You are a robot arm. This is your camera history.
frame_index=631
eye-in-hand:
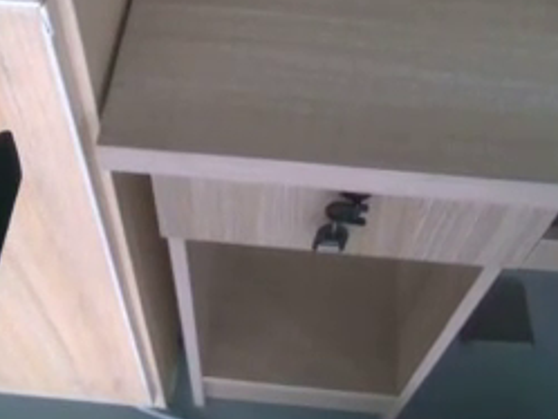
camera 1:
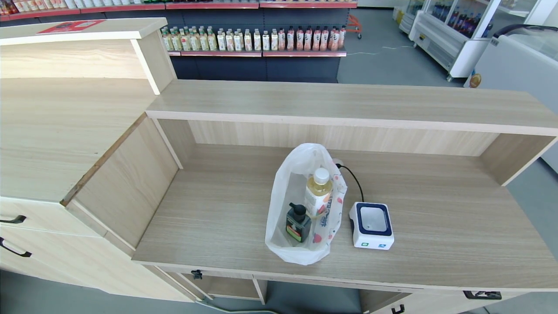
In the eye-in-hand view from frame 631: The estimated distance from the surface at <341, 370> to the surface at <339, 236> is 505 mm.
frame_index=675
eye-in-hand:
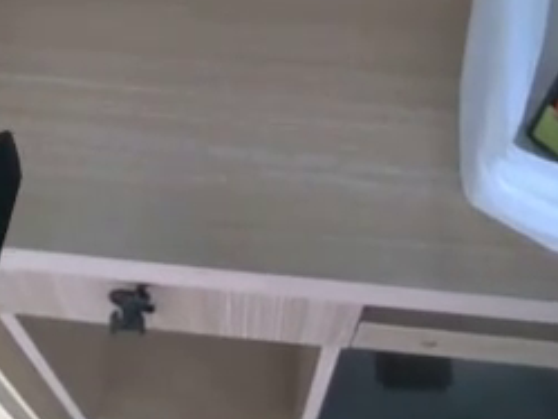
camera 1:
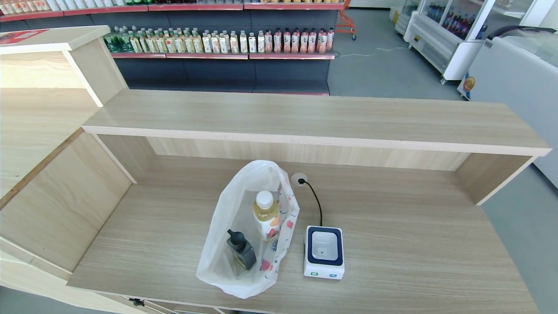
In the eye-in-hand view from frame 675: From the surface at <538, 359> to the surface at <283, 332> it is 181 mm.
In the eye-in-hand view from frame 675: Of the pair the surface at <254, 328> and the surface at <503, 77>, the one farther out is the surface at <254, 328>.
